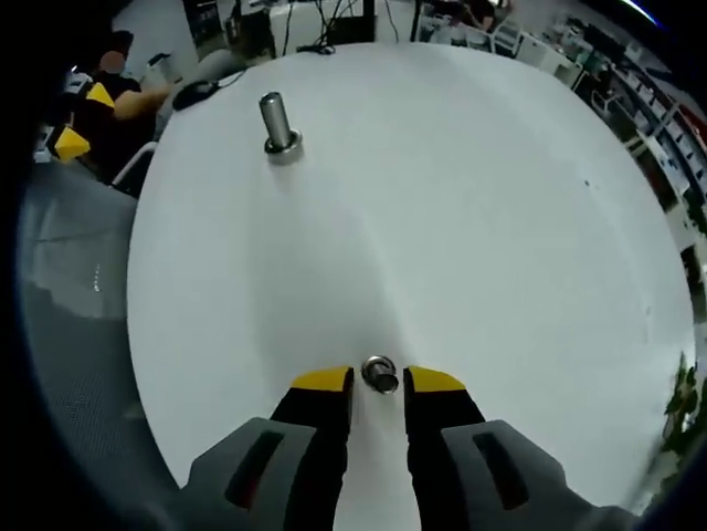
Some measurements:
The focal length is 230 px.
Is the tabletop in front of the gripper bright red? No, it is white.
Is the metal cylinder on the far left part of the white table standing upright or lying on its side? The metal cylinder is standing upright.
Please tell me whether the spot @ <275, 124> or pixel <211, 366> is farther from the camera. That's the spot @ <275, 124>.
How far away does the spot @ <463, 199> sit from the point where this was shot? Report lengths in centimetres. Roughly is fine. Around 18 cm.
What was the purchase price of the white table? The photo cannot show that.
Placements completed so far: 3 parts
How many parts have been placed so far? 3 parts.
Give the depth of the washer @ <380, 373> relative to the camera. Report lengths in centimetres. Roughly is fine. Around 12 cm.
